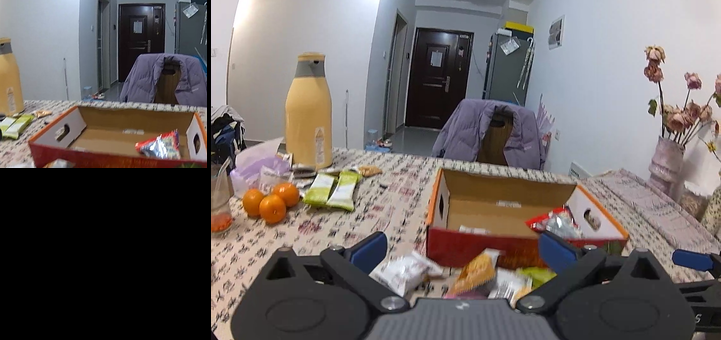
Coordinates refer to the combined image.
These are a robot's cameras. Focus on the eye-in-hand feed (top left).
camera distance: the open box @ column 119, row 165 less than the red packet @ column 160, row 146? Yes
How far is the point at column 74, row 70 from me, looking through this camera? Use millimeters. 3033
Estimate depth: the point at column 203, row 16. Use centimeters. 270
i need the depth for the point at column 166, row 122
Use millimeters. 471
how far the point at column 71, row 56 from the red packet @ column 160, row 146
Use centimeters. 278
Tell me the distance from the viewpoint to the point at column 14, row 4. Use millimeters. 3121
